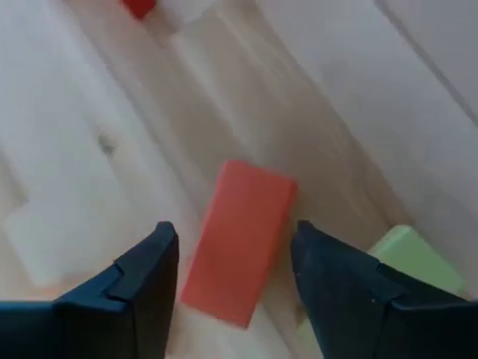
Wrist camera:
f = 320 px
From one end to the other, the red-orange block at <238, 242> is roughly 60 millimeters.
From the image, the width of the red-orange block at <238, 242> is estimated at 30 millimeters.
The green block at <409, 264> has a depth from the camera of 125 millimeters.
